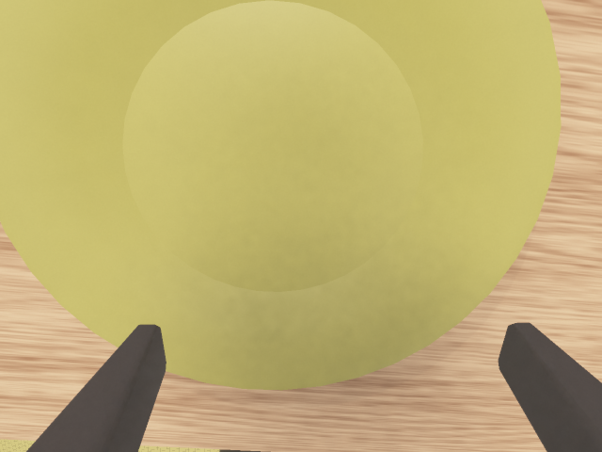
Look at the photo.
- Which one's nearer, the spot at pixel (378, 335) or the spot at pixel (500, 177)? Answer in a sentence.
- That's the spot at pixel (500, 177).
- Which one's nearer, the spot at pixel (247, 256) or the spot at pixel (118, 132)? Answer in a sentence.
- That's the spot at pixel (118, 132).
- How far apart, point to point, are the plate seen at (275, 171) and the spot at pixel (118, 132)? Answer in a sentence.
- It's about 0.06 m.
